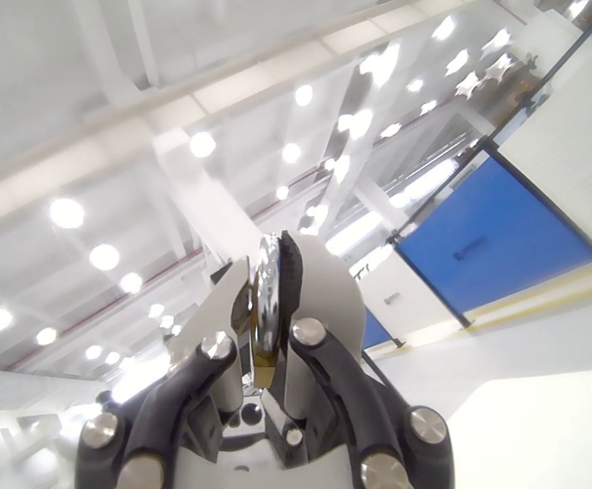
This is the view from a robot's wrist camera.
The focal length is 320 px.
(1) What's the depth to the point at x=463, y=119?
Solution: 5.92 meters.
(2) Okay, the point at x=5, y=206 versus the point at x=91, y=259: which one's closer to the camera?
Solution: The point at x=5, y=206.
(3) Please verify whether the lens is less than 9.1 meters from the point at x=327, y=172.
Solution: Yes.
